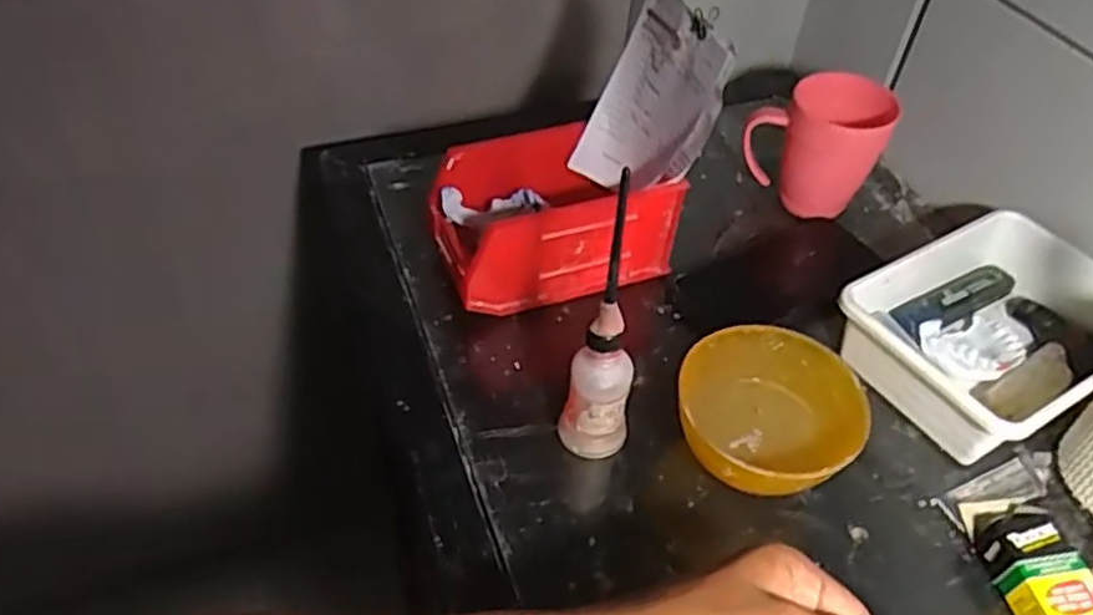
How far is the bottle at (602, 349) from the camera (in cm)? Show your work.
Opposite edges: (630, 171), (567, 450)
Real size ~ 16.9 cm
Size in the image = sqrt((630 - 567)**2 + (450 - 171)**2) = 286 px
Focal length ~ 820 px
Depth = focal length * real size / size in the image = 820 * 16.9 / 286 = 48.5 cm
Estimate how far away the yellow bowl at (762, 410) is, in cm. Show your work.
Opposite edges: (678, 410), (870, 410)
Real size ~ 12.1 cm
Size in the image = 870 - 678 = 192 px
Depth = focal length * real size / size in the image = 820 * 12.1 / 192 = 51.7 cm
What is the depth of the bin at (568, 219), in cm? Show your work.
Opposite edges: (428, 208), (683, 208)
Real size ~ 19.5 cm
Size in the image = 683 - 428 = 255 px
Depth = focal length * real size / size in the image = 820 * 19.5 / 255 = 62.7 cm
